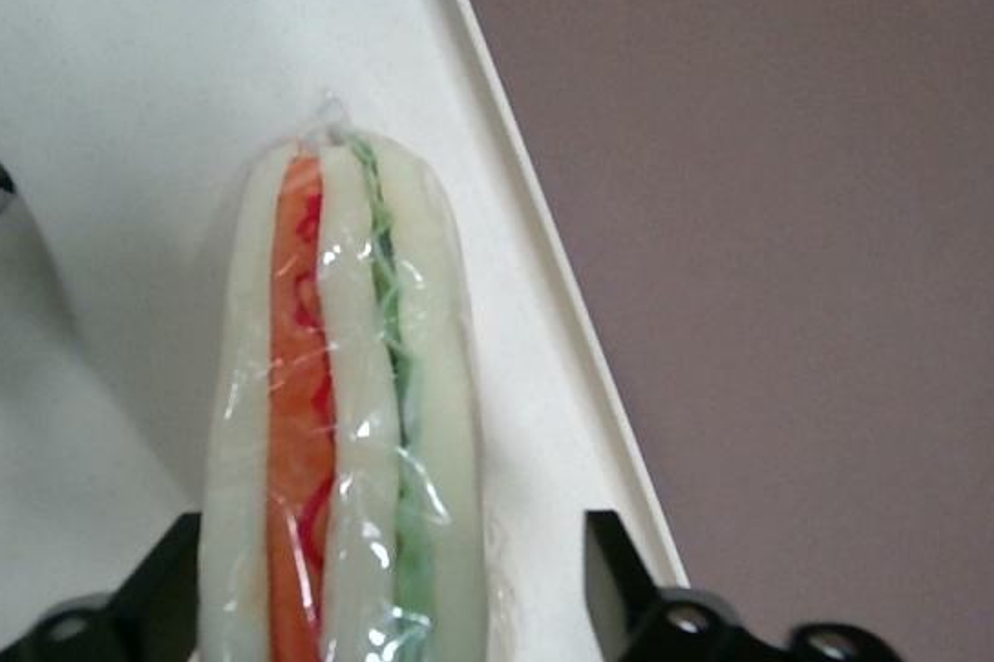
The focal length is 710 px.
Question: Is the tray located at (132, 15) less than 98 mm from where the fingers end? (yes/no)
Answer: No

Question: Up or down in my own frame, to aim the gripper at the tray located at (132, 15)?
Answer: Up

